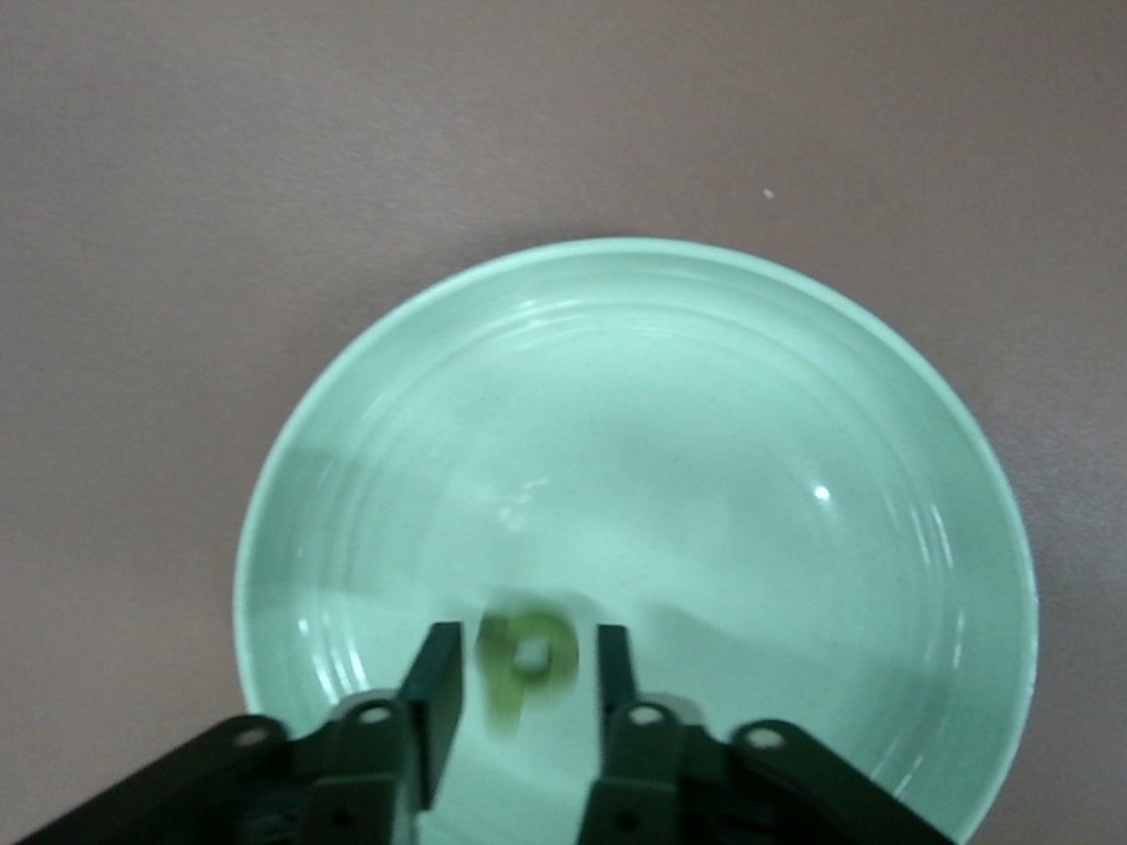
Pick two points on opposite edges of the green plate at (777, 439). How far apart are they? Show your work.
Real size ≈ 19.2 cm
Edge pixels: (240, 541), (1027, 541)
Size in the image = 1027 − 240 = 787 px
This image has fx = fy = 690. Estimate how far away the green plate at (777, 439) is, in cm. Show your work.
Depth = focal length × real size / size in the image = 690 × 19.2 / 787 = 16.8 cm
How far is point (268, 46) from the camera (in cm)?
18.1
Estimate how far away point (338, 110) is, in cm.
18.2
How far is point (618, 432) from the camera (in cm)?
18.4
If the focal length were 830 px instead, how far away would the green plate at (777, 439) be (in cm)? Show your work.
Depth = focal length × real size / size in the image = 830 × 19.2 / 787 = 20.2 cm
